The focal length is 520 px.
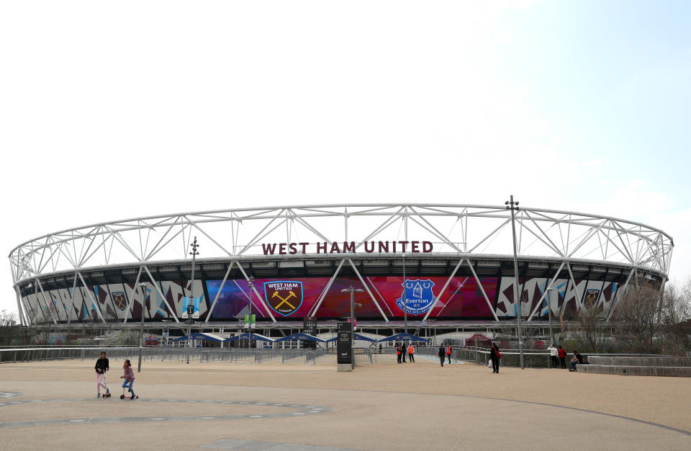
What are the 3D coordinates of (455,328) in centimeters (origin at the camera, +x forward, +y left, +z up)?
(7181, -1514, -1415)

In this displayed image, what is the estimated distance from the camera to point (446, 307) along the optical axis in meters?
71.2

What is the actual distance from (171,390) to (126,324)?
59.9 metres

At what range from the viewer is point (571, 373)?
27.9 meters

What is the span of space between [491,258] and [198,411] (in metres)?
59.3

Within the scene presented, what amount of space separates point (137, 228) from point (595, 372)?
65.6m

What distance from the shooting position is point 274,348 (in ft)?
215

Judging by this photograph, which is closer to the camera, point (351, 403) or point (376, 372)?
point (351, 403)

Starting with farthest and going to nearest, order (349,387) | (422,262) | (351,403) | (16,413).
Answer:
1. (422,262)
2. (349,387)
3. (351,403)
4. (16,413)

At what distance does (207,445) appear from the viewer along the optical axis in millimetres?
8852

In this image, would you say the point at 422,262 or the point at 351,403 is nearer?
the point at 351,403

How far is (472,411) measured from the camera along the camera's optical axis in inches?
529

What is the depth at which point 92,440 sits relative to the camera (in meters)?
9.42

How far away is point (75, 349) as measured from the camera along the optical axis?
4691 cm

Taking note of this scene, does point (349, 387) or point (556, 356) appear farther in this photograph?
point (556, 356)

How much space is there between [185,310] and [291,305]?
50.2 feet

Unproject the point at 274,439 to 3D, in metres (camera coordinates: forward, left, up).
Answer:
(9.42, 1.28, -3.88)

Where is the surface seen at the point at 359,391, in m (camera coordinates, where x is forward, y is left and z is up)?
(19.83, -0.53, -6.32)

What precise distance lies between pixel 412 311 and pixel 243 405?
5689 centimetres

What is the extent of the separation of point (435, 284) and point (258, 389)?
52.3 m

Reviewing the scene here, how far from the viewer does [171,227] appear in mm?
74000

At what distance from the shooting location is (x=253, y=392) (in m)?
19.4

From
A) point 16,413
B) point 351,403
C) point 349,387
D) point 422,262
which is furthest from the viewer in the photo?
point 422,262
